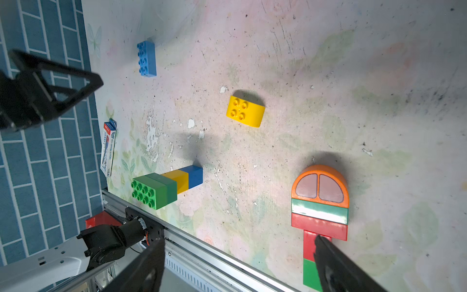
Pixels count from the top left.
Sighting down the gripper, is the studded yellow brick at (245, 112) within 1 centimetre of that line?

No.

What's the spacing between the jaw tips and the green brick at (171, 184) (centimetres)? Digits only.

19.8

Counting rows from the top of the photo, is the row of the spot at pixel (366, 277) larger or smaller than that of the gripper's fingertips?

Larger.

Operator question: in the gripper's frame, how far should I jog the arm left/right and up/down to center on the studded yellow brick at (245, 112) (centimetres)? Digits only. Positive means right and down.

[1.3, -2.6]

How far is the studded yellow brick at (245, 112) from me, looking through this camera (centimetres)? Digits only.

24.9

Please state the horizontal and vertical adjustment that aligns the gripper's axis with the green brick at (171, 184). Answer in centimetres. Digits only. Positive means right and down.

[-10.5, 7.4]

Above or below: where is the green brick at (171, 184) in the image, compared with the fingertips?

Above.

